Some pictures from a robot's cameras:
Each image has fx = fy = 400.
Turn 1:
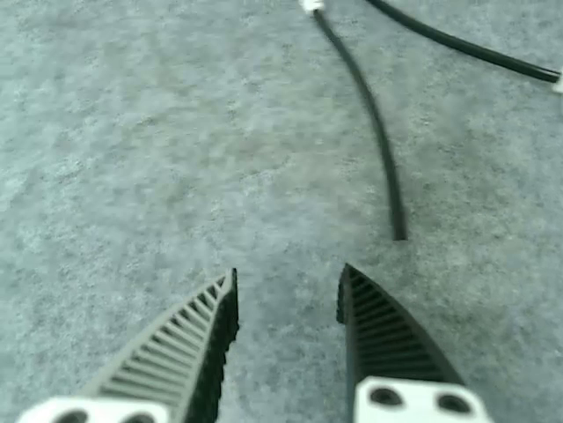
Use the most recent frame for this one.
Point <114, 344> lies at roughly 160 mm from the camera.
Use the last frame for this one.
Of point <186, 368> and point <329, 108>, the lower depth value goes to point <186, 368>.
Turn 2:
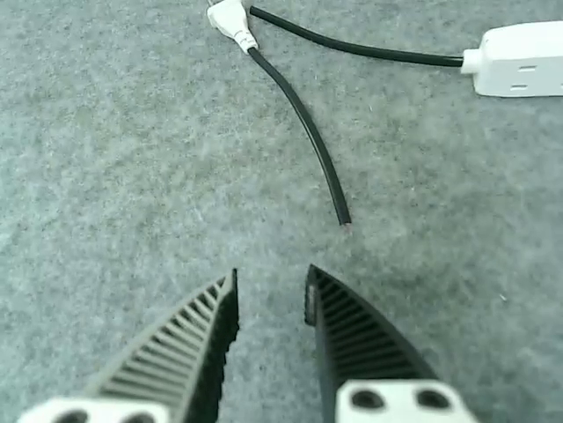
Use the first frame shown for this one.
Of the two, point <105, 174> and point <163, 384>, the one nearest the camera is point <163, 384>.
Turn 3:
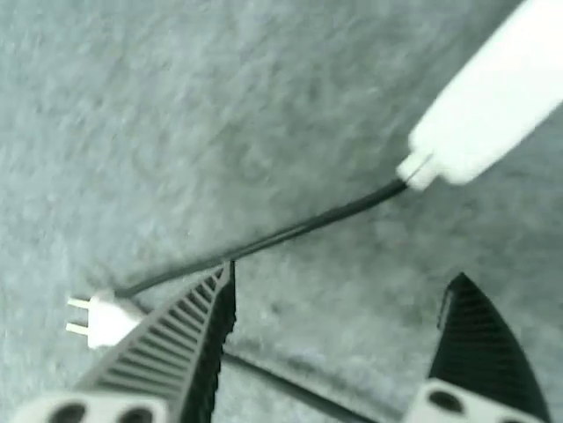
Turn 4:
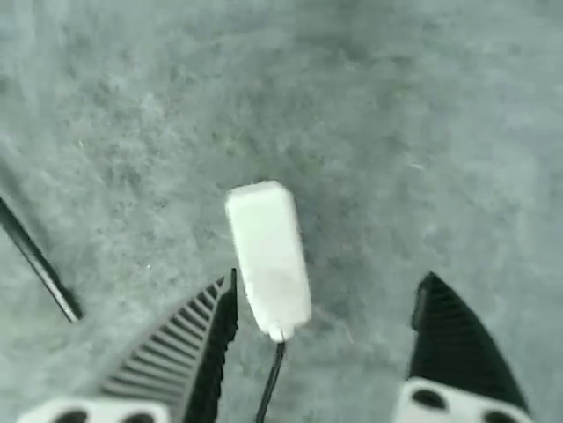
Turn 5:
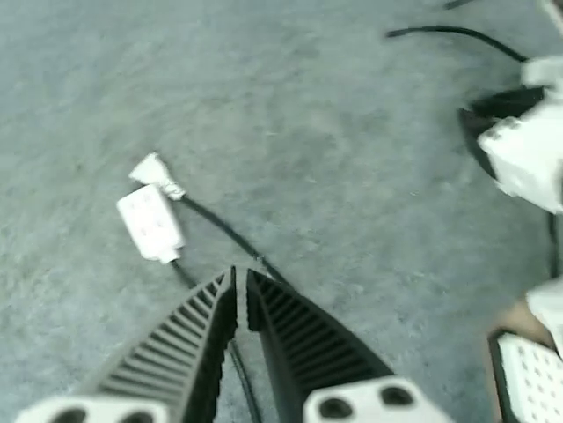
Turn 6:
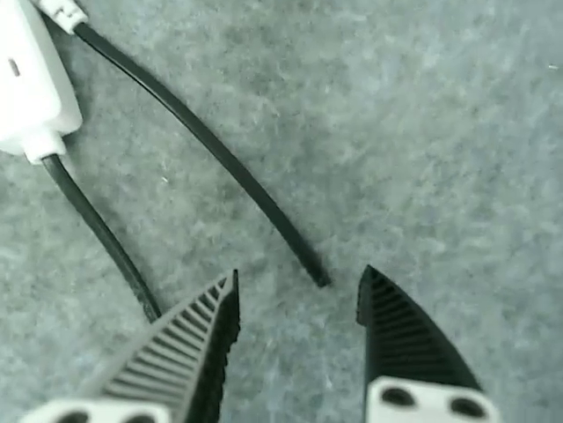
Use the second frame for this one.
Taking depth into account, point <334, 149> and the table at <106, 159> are 126 mm apart.
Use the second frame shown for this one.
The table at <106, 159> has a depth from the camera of 222 mm.
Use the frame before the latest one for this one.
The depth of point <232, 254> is 297 mm.
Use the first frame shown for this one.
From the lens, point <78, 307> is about 166 mm away.
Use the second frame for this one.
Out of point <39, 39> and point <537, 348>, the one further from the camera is point <39, 39>.
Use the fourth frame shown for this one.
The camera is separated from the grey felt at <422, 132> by 155 mm.
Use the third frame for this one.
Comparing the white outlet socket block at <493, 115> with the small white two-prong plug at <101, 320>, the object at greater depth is the small white two-prong plug.
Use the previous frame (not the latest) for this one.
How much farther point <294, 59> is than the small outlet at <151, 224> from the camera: 45 mm.
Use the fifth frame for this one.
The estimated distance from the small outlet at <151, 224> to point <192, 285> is 54 mm.
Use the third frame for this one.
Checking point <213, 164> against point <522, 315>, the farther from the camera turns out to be point <213, 164>.
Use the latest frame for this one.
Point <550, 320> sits 148 mm from the camera.
